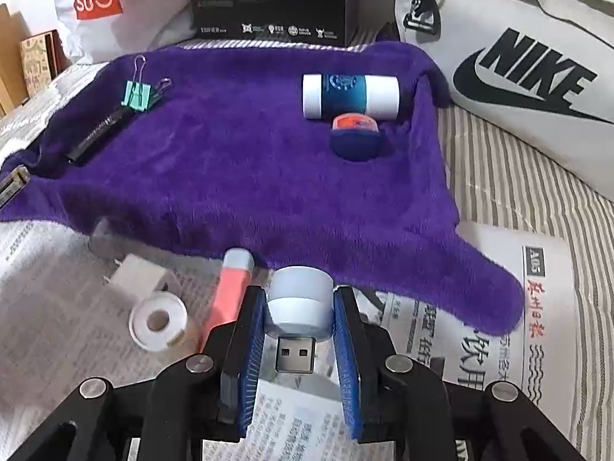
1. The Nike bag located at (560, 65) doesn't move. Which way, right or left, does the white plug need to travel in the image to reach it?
right
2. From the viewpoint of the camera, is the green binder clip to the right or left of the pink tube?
left
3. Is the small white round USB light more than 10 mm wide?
yes
